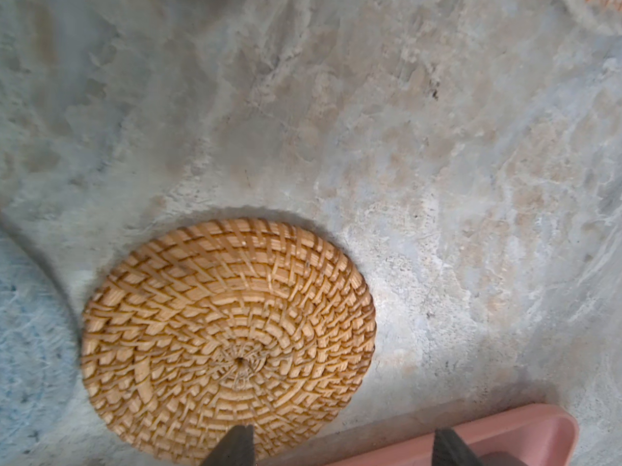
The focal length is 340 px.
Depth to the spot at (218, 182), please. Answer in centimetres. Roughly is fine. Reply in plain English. Measured from the camera, the spot at (218, 182) is 11 centimeters away.
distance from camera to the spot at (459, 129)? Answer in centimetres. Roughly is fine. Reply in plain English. The spot at (459, 129) has a depth from the camera of 12 centimeters.
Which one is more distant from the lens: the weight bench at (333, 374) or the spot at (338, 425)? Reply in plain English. This photo doesn't show any weight bench.
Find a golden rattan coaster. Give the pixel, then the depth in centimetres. (229, 338), 13 centimeters
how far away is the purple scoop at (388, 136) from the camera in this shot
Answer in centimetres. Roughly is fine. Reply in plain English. This photo doesn't show any purple scoop.
